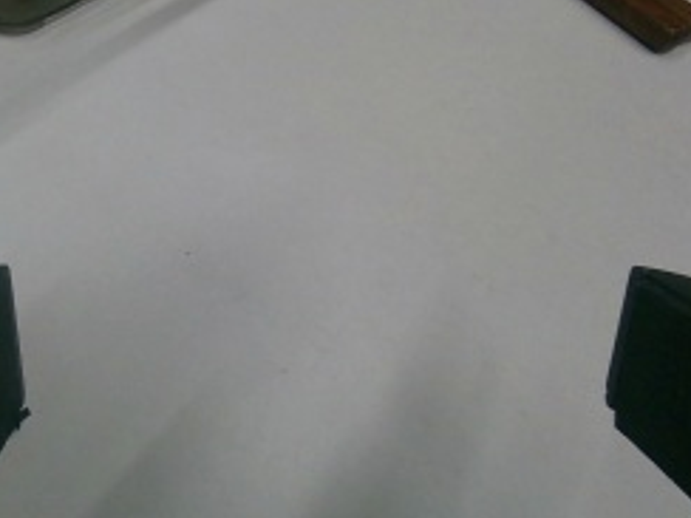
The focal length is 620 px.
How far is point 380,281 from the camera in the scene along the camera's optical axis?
169 millimetres

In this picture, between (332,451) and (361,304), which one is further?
(361,304)

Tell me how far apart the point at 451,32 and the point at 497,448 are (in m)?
0.172

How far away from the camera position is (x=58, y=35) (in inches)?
7.76

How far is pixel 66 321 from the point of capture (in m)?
0.138

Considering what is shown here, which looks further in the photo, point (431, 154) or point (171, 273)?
point (431, 154)

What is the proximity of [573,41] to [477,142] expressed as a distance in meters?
0.092

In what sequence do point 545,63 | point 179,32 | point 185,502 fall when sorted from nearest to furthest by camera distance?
point 185,502 < point 179,32 < point 545,63

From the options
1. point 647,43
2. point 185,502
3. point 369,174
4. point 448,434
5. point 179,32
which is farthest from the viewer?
point 647,43

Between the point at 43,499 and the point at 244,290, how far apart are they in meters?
0.066

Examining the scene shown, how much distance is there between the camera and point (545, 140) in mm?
225

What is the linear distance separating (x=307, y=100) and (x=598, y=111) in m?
0.112

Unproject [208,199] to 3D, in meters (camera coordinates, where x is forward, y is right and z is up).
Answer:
(0.171, -0.039, 0.017)

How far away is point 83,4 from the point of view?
8.28 inches

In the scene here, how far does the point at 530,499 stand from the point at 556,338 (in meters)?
0.046

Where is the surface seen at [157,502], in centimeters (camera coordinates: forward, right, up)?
(12.1, -3.8, -4.9)

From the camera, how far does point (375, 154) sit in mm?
199

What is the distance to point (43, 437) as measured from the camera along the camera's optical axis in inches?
4.79

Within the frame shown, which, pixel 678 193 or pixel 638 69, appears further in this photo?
pixel 638 69

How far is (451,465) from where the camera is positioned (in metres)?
0.143

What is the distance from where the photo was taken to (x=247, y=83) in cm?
20.6

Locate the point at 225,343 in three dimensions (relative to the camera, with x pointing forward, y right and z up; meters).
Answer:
(0.146, -0.029, -0.020)

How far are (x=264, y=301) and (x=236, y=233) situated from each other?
0.023 meters
